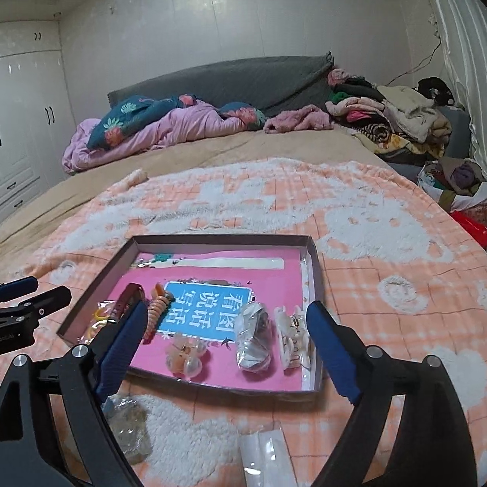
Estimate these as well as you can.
1. How wide do my fingers need to spread to hold the foil packet at (252, 340), in cm?
I'd say 3.5 cm.
2. Find the depth of the foil packet at (252, 340). Report lengths in cm.
Maybe 21.0 cm.
